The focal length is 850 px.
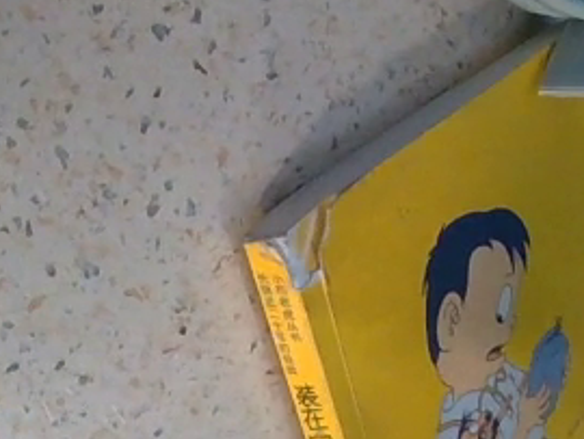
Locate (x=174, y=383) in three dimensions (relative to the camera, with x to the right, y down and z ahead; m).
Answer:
(-0.025, 0.035, 0.175)

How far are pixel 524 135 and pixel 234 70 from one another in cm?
9.8

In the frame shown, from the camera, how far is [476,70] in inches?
9.64

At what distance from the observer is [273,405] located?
197mm

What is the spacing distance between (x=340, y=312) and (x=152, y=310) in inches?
1.78

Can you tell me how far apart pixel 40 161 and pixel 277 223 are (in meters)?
0.056

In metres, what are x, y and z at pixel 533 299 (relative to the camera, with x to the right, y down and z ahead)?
(0.070, 0.024, 0.254)

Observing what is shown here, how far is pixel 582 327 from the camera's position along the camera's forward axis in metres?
0.277

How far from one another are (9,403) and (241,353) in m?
0.058

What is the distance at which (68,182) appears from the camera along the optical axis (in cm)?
15.2

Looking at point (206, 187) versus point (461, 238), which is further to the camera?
point (461, 238)

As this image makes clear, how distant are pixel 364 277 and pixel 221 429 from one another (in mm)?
48

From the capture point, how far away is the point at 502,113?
23.2 cm

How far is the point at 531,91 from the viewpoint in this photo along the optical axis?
0.790ft

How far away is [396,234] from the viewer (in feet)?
0.669

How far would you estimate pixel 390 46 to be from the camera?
0.708 feet

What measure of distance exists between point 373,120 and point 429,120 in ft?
0.045

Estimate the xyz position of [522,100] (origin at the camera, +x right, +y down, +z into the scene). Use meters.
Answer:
(0.062, -0.032, 0.238)

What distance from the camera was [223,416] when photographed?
186 millimetres
